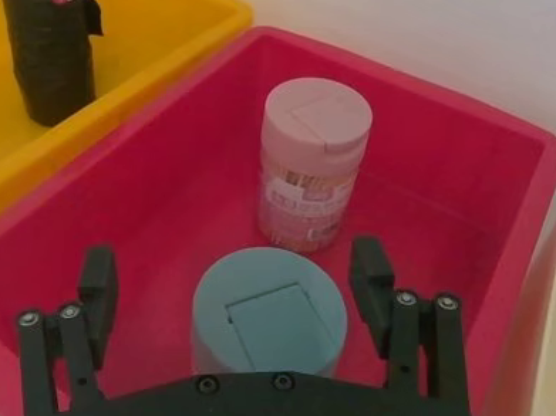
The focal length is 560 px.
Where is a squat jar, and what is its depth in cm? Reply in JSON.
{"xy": [269, 313], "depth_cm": 17.6}
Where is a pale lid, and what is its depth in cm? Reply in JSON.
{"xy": [313, 162], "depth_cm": 24.8}
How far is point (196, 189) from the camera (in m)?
0.328
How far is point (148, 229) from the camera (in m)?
0.304
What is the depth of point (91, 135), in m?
0.269
